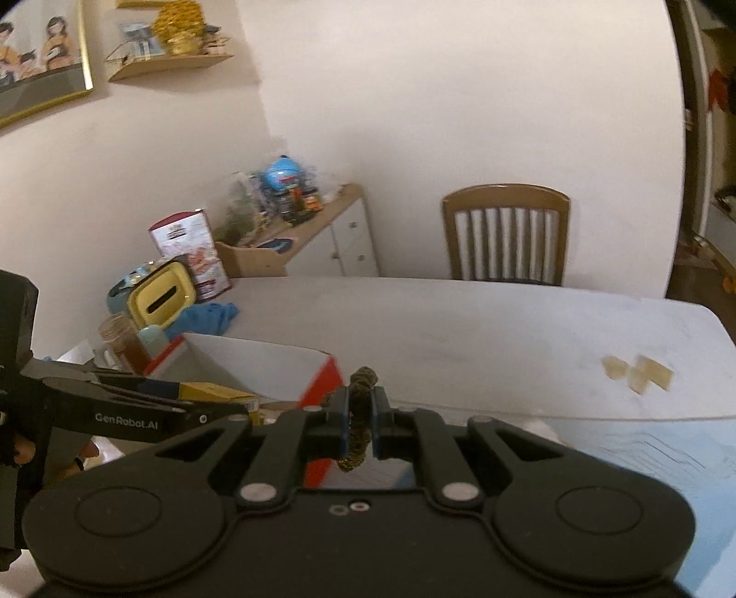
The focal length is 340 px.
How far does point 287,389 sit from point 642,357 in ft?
1.676

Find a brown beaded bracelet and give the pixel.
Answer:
(360, 414)

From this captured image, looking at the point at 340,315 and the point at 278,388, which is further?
the point at 340,315

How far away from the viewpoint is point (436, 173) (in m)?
1.128

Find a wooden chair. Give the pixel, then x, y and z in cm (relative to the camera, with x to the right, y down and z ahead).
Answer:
(506, 232), at (52.5, -28.8, 112.9)

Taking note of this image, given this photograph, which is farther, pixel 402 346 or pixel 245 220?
pixel 245 220

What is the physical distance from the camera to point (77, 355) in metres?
0.535

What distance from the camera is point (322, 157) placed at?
1.242m

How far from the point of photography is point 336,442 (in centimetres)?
8.7

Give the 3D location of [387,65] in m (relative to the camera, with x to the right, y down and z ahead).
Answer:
(0.090, -0.847, 0.944)

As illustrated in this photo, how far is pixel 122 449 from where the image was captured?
367mm

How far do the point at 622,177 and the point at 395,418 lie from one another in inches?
49.87

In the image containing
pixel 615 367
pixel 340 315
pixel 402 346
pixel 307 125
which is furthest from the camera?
pixel 307 125

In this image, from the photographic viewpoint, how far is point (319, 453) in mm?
87

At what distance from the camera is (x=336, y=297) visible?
68.3 centimetres

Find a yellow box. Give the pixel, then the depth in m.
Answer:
(207, 392), 0.237 m

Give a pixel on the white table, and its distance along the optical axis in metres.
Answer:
(483, 331), 0.502 metres

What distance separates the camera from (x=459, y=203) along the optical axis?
3.497ft

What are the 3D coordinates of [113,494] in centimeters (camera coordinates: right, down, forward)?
(-4.7, 3.4, 4.5)

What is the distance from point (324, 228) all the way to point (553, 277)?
2.664 ft

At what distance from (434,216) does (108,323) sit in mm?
1110
